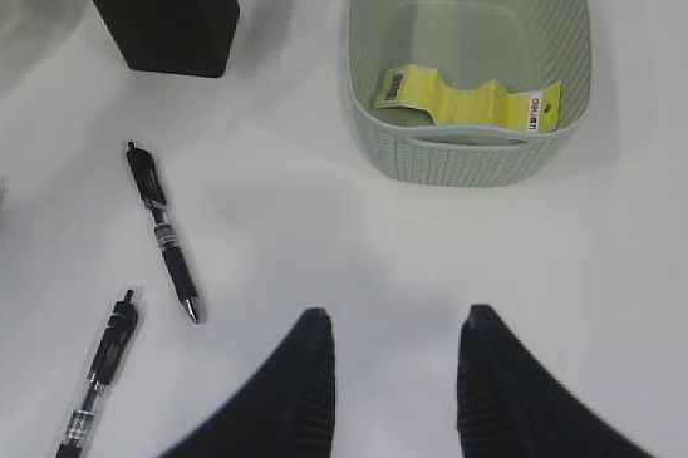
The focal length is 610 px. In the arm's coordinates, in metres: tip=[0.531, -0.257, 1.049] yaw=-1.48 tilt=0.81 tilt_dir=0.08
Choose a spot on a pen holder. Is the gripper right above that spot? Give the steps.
Pen holder: pixel (172, 25)
Where the gripper would land: (382, 404)
Offset right in the image ~ -0.144 m
Offset up in the image ~ 0.252 m
Image right, in the arm's axes = (cos(yaw), sin(yaw)) = (cos(-1.48), sin(-1.48)) = (0.091, -0.996)
Image up, in the arm's axes = (-sin(yaw), cos(yaw)) = (0.996, 0.091)
Move = offset right * image right + offset up * image up = -0.144 * (0.091, -0.996) + 0.252 * (0.996, 0.091) = (0.238, 0.166) m
Target = tip + move = (0.531, -0.257) + (0.238, 0.166) = (0.769, -0.091) m
Distance to move = sqrt(0.238**2 + 0.166**2) = 0.290 m
Lined up (within 0.02 m)? 0.290 >= 0.02, so no
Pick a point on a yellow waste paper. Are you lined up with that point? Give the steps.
Yellow waste paper: pixel (412, 87)
Where the gripper would land: (382, 404)
Offset right in the image ~ 0.024 m
Offset up in the image ~ 0.222 m
Image right, in the arm's axes = (cos(yaw), sin(yaw)) = (cos(-1.48), sin(-1.48)) = (0.091, -0.996)
Image up, in the arm's axes = (-sin(yaw), cos(yaw)) = (0.996, 0.091)
Move = offset right * image right + offset up * image up = 0.024 * (0.091, -0.996) + 0.222 * (0.996, 0.091) = (0.223, -0.004) m
Target = tip + move = (0.531, -0.257) + (0.223, -0.004) = (0.754, -0.261) m
Distance to move = sqrt(0.223**2 + (-0.004)**2) = 0.223 m
Lined up (within 0.02 m)? 0.223 >= 0.02, so no
